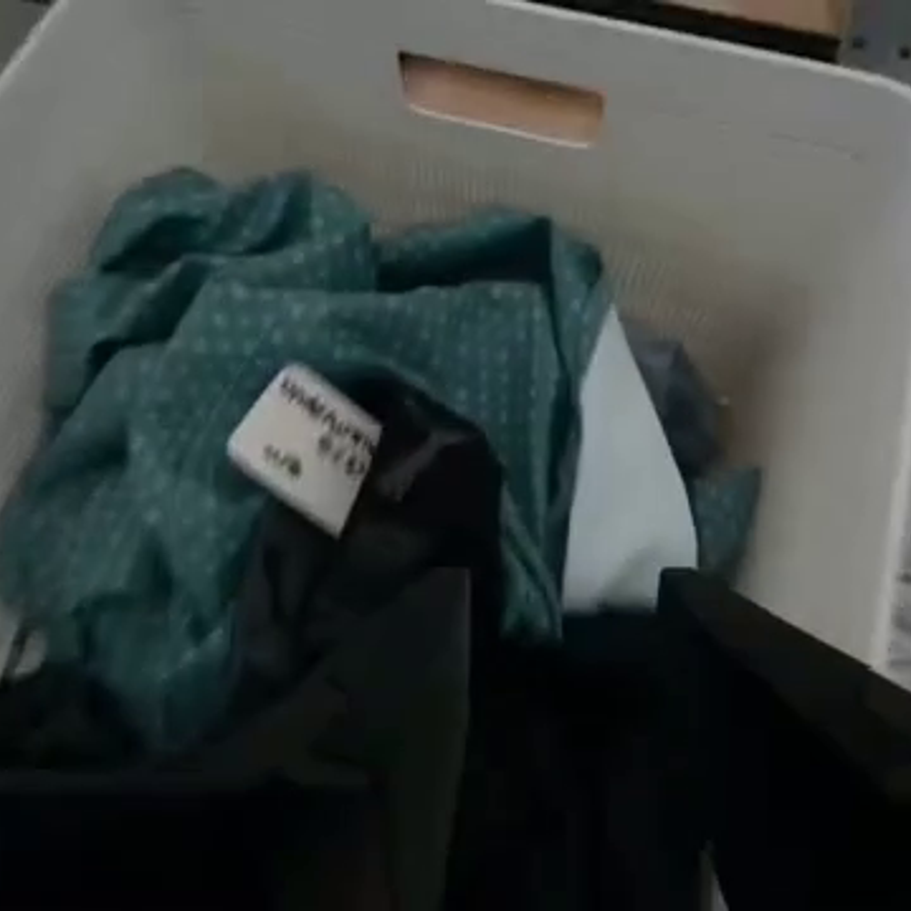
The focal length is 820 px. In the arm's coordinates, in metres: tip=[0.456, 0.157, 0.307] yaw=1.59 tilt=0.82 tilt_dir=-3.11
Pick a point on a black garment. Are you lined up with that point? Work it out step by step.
Black garment: at (436, 517)
Going straight down, the gripper lands at: (539, 756)
Offset right in the image ≈ -0.030 m
Offset up in the image ≈ 0.067 m
Image right, in the arm's axes = (cos(yaw), sin(yaw)) = (cos(1.59), sin(1.59)) = (-0.019, 1.000)
Image up, in the arm's axes = (-sin(yaw), cos(yaw)) = (-1.000, -0.019)
Move = offset right · image right + offset up · image up = -0.030 · (-0.019, 1.000) + 0.067 · (-1.000, -0.019) = (-0.066, -0.031) m
Goal = tip + move = (0.456, 0.157) + (-0.066, -0.031) = (0.390, 0.126) m
Length of the move = √((-0.066)² + (-0.031)²) = 0.073 m
Lined up (within 0.02 m)? 0.073 ≥ 0.02, so no
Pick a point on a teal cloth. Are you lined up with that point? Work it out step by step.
Teal cloth: at (183, 380)
Going straight down, the gripper lands at: (539, 756)
Offset right in the image ≈ -0.113 m
Offset up in the image ≈ 0.113 m
Image right, in the arm's axes = (cos(yaw), sin(yaw)) = (cos(1.59), sin(1.59)) = (-0.019, 1.000)
Image up, in the arm's axes = (-sin(yaw), cos(yaw)) = (-1.000, -0.019)
Move = offset right · image right + offset up · image up = -0.113 · (-0.019, 1.000) + 0.113 · (-1.000, -0.019) = (-0.111, -0.115) m
Goal = tip + move = (0.456, 0.157) + (-0.111, -0.115) = (0.345, 0.042) m
Length of the move = √((-0.111)² + (-0.115)²) = 0.160 m
Lined up (within 0.02 m)? 0.160 ≥ 0.02, so no
